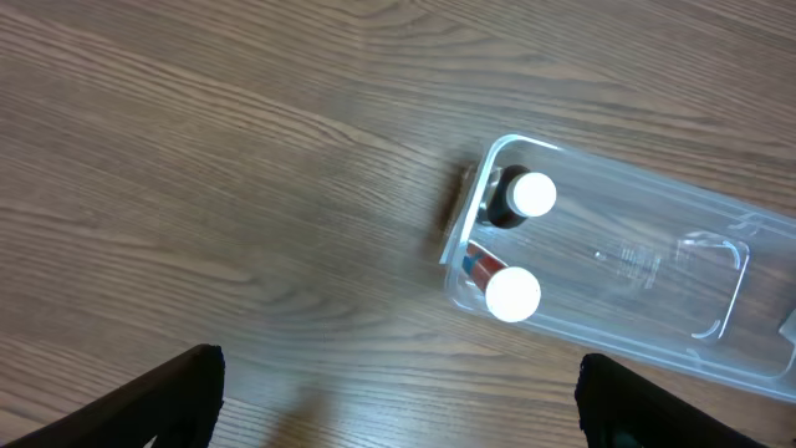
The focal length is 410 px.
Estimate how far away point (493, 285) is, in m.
0.248
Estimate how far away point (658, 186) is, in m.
0.394
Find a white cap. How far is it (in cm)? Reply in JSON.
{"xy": [513, 293], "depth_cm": 24.7}
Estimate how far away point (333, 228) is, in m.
0.379
